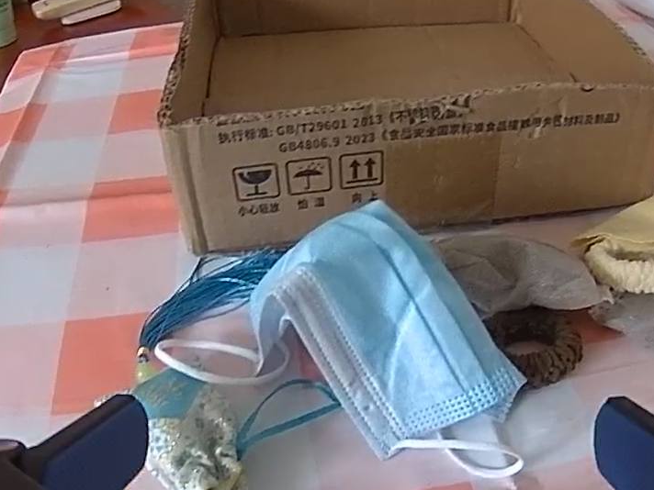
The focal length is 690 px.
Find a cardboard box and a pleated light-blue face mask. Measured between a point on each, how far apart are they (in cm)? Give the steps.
Cardboard box: pixel (459, 118), depth: about 30.5 cm
Pleated light-blue face mask: pixel (403, 350), depth: about 24.4 cm
Offset across the image: about 9.9 cm
Depth offset = 30.5 - 24.4 = 6.1 cm
Distance = sqrt(offset across the image^2 + depth offset^2) = sqrt(9.9^2 + 6.1^2) = 11.6 cm
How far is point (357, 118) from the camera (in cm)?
29.5
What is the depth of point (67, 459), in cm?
10.2
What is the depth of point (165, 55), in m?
0.519
